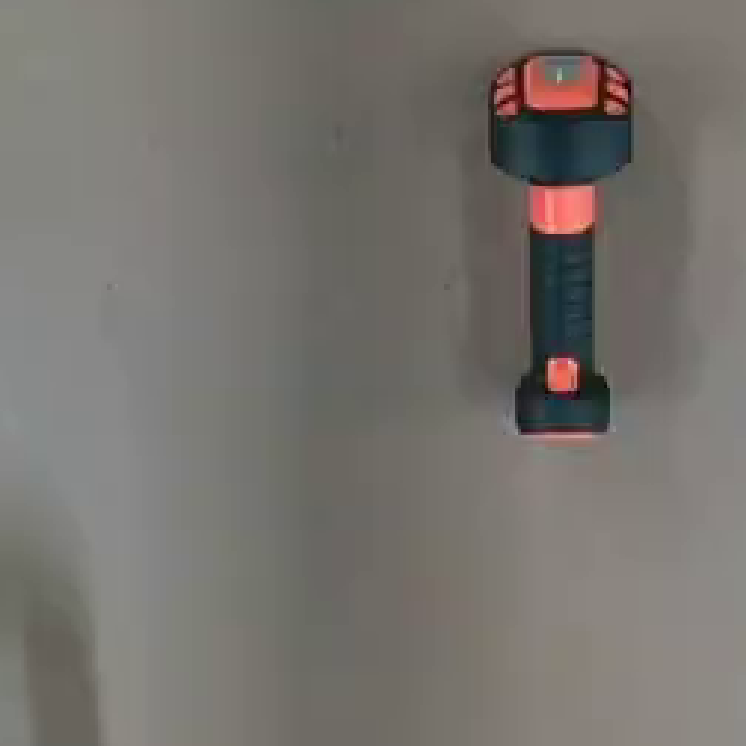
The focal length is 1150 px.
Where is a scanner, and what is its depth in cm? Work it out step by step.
Location: (558, 241)
Edges: (559, 51), (559, 433)
Apparent size = 433 − 51 = 382 px
Actual size ≈ 19.0 cm
Depth = focal length × actual size ÷ apparent size = 1150 × 19.0 ÷ 382 = 57.2 cm
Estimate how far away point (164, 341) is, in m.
0.638
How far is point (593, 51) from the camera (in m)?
0.602
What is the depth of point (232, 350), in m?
0.637
